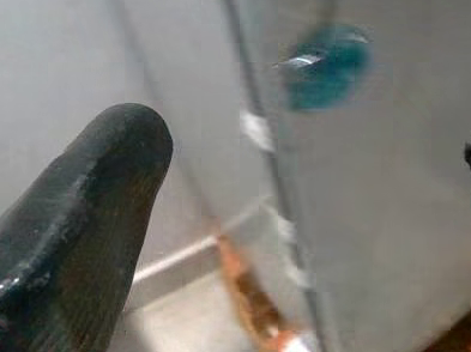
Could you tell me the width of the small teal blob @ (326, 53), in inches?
3.0 inches
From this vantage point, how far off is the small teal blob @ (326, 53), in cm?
34.8 centimetres
